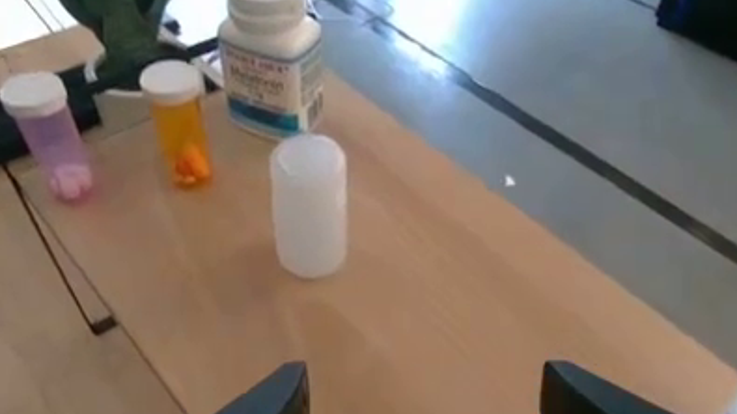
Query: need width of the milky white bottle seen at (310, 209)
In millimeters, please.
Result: 33
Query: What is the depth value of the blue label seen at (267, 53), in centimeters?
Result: 30.5
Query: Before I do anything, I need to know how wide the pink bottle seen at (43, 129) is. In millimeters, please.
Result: 23
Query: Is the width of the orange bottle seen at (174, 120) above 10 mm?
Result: Yes
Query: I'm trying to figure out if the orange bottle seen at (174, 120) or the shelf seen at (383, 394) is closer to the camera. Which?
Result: shelf
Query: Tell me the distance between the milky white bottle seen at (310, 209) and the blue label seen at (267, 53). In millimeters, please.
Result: 102
